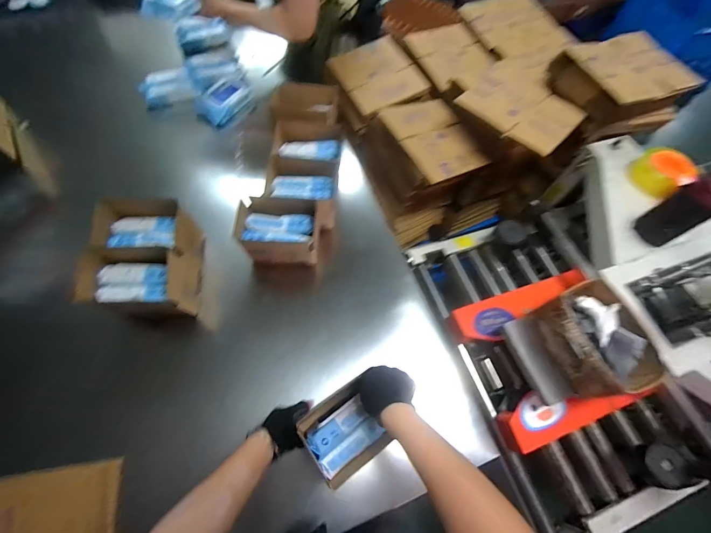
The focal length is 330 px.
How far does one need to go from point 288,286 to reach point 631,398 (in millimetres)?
822

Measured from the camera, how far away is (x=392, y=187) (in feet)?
3.332

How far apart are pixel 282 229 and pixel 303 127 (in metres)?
0.283

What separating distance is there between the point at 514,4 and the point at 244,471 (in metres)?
1.578

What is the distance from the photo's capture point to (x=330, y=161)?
2.849 ft

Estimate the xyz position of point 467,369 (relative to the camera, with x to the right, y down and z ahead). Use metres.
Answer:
(0.267, 0.246, 0.792)

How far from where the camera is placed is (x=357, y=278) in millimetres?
941

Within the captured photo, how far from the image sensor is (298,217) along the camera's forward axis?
0.762 meters

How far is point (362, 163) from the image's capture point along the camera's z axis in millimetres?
1057

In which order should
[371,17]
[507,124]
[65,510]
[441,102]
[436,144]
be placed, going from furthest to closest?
[371,17], [441,102], [436,144], [507,124], [65,510]

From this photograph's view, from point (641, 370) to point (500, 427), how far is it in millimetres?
290

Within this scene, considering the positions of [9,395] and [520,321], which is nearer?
[520,321]

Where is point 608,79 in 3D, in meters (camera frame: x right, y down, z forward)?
(0.623, -0.460, 0.818)

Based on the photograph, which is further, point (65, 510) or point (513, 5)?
point (513, 5)

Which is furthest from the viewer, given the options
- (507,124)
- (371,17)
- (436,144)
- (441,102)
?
(371,17)

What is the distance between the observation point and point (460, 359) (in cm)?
80.6

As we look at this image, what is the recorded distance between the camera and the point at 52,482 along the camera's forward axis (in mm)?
617

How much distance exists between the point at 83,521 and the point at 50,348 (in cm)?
45.5

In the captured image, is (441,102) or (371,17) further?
(371,17)

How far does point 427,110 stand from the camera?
93.4 centimetres

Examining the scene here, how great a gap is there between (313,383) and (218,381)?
0.288m

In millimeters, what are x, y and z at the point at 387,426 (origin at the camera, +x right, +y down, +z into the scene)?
(44, 222, 459)

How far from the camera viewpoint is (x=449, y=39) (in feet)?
3.667
